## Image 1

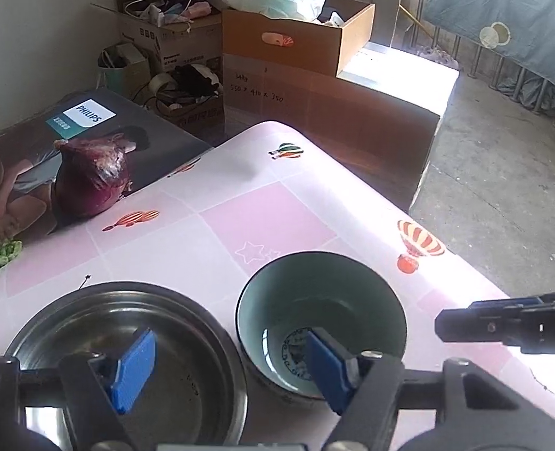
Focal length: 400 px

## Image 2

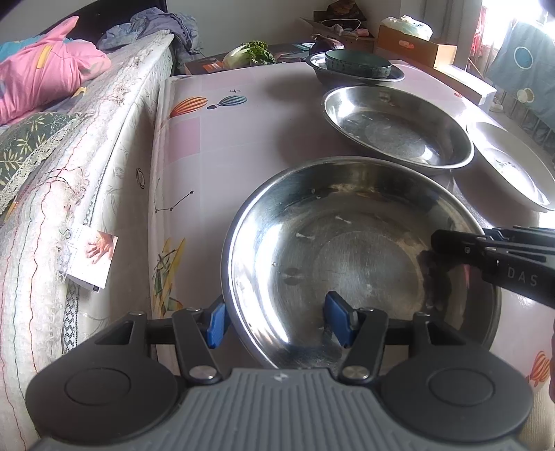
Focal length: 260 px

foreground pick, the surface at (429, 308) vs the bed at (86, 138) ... The surface at (429, 308)
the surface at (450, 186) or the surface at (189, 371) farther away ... The surface at (450, 186)
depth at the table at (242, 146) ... 29 centimeters
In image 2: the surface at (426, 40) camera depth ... 70 centimeters
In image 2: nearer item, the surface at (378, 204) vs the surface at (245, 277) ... The surface at (245, 277)
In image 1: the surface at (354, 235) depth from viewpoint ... 38 centimeters
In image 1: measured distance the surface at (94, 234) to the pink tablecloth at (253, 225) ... 16 centimeters
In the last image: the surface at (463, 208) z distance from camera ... 17 centimeters
